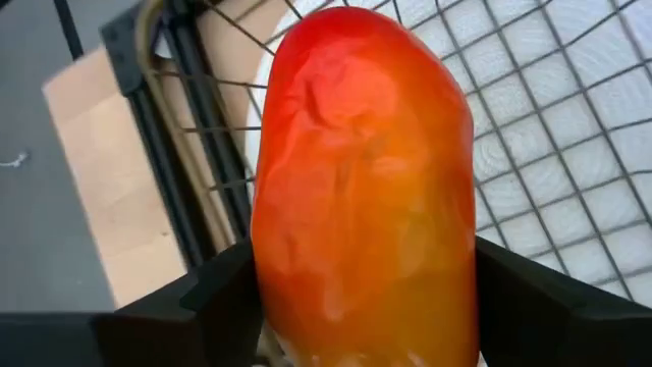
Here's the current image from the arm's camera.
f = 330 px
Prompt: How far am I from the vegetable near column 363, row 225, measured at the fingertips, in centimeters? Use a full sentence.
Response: The gap between the jaw tips and the vegetable near column 363, row 225 is about 4.1 cm.

